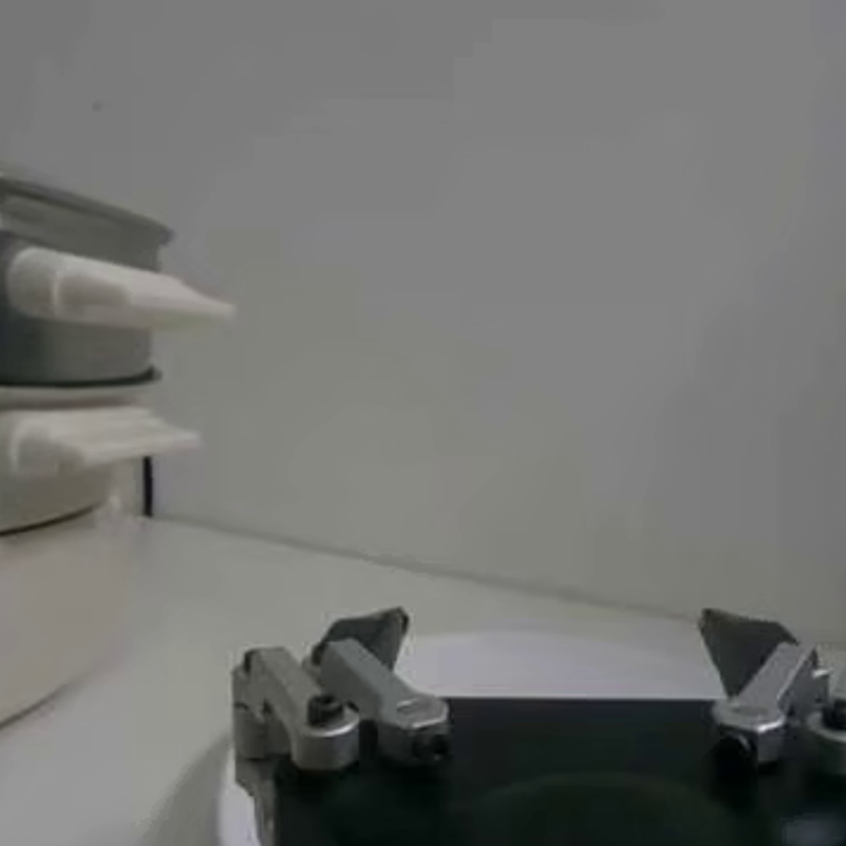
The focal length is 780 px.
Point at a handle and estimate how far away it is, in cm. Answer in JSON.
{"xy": [65, 286], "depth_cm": 28.1}
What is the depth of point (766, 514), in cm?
61.9
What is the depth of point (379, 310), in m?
0.617
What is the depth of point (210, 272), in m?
0.622
